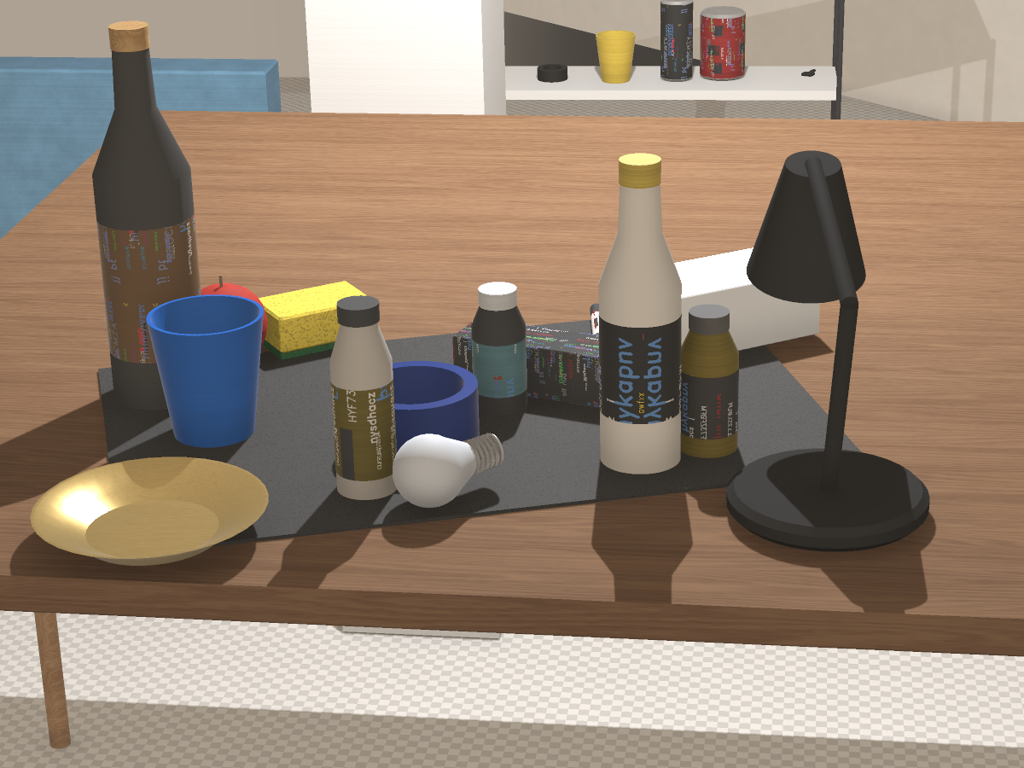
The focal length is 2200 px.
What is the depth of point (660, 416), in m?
1.60
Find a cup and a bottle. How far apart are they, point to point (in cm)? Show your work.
Cup: at (209, 366), depth ≈ 164.0 cm
Bottle: at (709, 384), depth ≈ 161.3 cm
Offset in the image plane ≈ 37.1 cm
Depth offset = 164.0 − 161.3 = 2.7 cm
Distance = √(offset in the image plane² + depth offset²) = √(37.1² + 2.7²) = 37.2 cm
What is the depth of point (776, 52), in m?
6.12
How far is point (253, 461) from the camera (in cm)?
165.0
